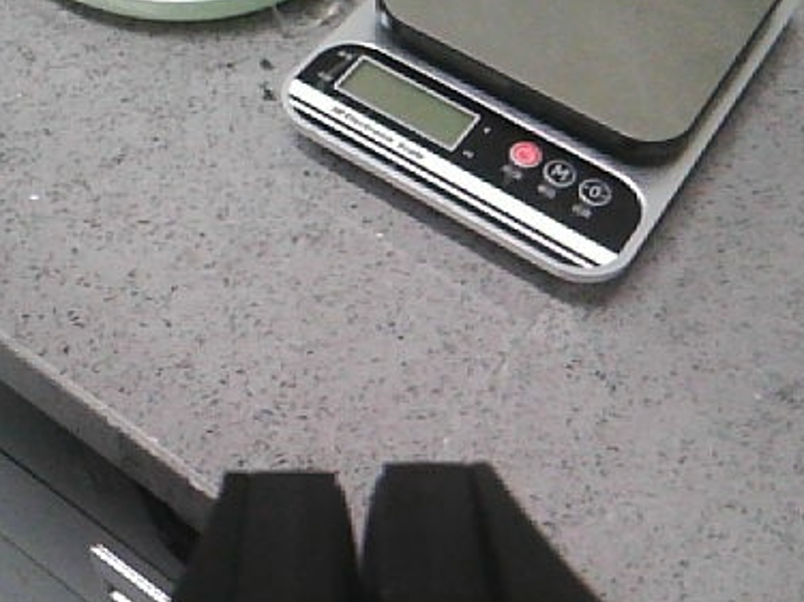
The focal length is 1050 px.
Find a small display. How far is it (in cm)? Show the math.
Pixel: (371, 82)
Edges: (350, 72), (465, 134)
Size in the image = sqrt((465 - 350)^2 + (134 - 72)^2) = 131 px
Actual size ≈ 5.2 cm
Distance from the camera = focal length * actual size / size in the image = 1050 * 5.2 / 131 = 41.7 cm
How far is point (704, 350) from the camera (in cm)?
37.5
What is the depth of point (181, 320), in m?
0.367
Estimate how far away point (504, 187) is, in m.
0.384
